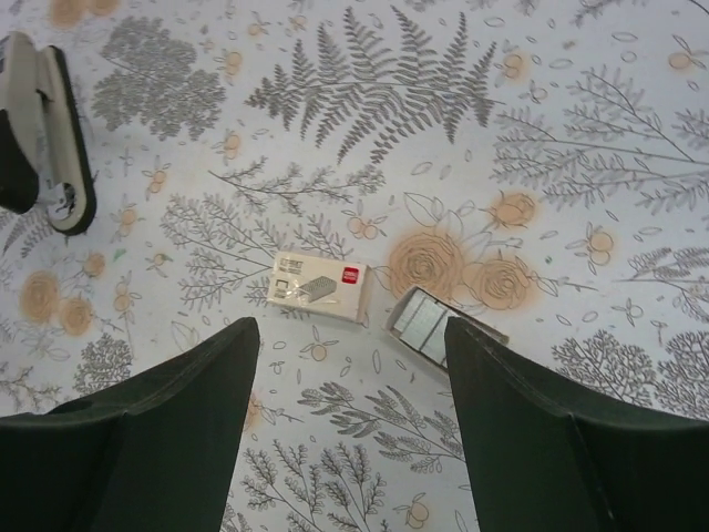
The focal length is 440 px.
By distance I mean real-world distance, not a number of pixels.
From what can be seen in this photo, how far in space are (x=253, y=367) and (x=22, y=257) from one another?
0.978 ft

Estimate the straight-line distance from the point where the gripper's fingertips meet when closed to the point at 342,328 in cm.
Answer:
10.1

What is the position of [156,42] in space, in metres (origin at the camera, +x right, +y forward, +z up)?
(-0.146, 0.318, 0.168)

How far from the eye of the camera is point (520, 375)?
0.092 metres

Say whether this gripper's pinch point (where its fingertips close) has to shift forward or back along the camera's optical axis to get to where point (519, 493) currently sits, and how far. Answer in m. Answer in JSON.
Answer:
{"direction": "back", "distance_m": 0.066}

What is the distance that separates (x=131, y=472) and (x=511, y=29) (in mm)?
268

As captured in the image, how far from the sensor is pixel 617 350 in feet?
0.677

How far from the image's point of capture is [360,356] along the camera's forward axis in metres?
0.244

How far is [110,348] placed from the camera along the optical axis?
29.8cm

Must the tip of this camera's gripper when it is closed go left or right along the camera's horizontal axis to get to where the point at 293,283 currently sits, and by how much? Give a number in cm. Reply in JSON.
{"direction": "left", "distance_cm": 3.3}

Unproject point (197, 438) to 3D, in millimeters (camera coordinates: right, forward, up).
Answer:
(-34, 94, -36)

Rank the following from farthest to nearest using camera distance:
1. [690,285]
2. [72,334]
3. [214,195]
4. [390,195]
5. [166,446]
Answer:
[72,334]
[214,195]
[390,195]
[690,285]
[166,446]

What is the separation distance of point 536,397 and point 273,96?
10.18 inches

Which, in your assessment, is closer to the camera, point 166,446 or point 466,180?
point 166,446

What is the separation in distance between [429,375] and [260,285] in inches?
4.49

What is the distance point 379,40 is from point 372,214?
0.108 meters

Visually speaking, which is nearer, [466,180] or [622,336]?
[622,336]

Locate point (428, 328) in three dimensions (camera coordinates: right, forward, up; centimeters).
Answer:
(3.9, 23.4, -3.1)

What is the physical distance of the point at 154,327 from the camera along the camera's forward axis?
289mm

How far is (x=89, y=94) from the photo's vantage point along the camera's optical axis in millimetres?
333

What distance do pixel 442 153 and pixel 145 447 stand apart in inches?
8.40

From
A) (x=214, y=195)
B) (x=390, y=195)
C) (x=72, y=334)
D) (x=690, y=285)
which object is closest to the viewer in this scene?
(x=690, y=285)

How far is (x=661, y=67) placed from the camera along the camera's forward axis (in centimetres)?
21.4

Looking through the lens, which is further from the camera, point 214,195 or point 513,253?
point 214,195

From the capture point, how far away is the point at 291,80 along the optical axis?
0.914 ft

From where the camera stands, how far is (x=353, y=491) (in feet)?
0.777

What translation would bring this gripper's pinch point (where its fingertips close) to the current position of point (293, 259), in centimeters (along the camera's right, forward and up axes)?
(-3.3, 9.5, 2.5)
